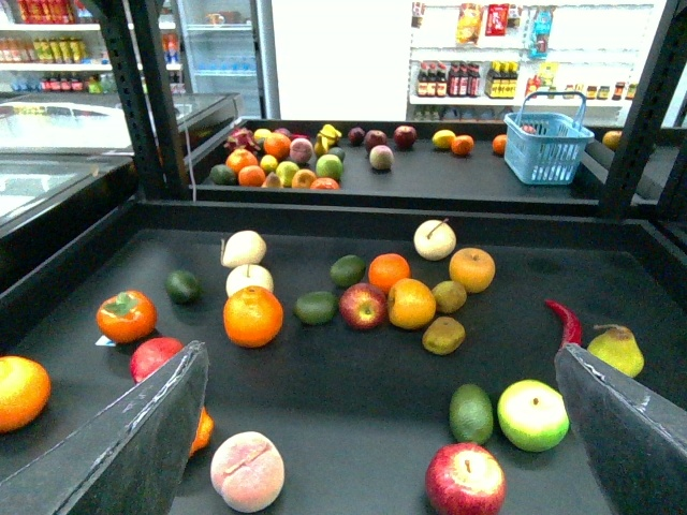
Question: How far am I from the apple seen at (464,477), measured at the fingertips (cm)? No need to be exact.
Answer: 41cm.

